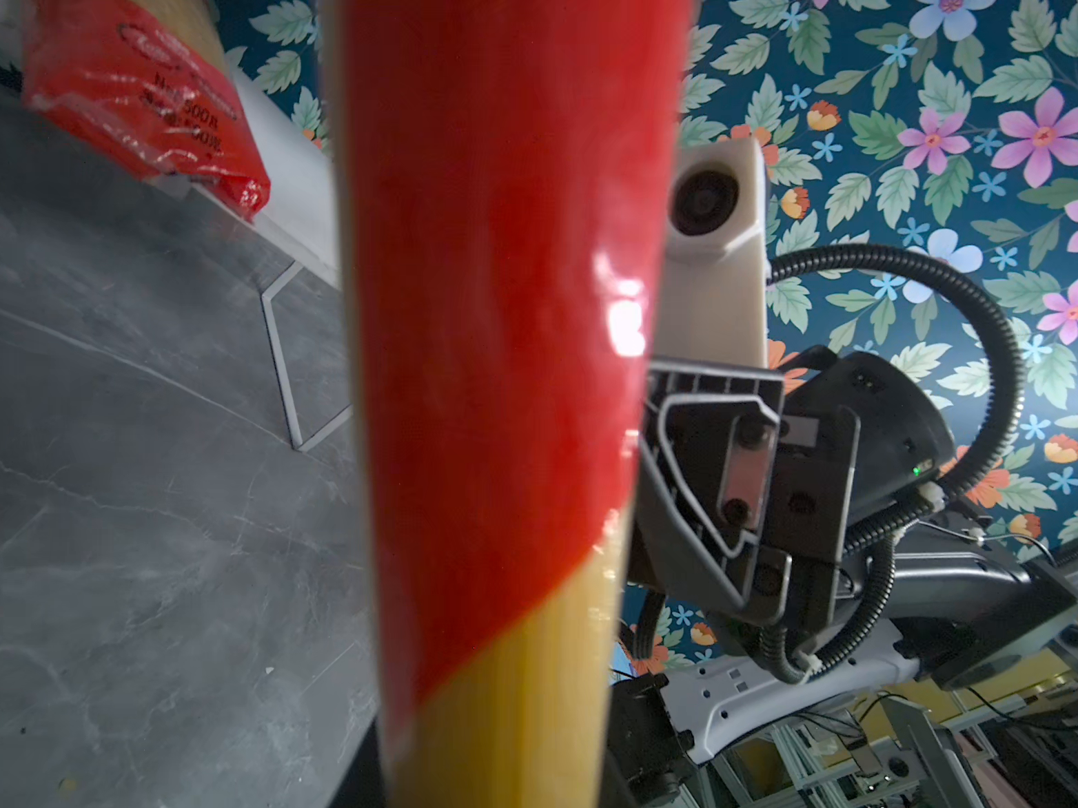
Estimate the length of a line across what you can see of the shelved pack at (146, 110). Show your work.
True size ≈ 8.4 cm
Opposite edges: (32, 110), (243, 110)
Apparent size = 243 − 32 = 211 px
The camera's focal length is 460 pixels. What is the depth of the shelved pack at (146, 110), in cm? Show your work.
Distance from the camera = focal length × true size / apparent size = 460 × 8.4 / 211 = 18.3 cm
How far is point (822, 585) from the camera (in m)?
0.13
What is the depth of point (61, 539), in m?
0.24
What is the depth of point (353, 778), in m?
0.06
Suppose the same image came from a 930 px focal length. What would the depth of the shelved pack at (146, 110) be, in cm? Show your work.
Distance from the camera = focal length × true size / apparent size = 930 × 8.4 / 211 = 37.0 cm
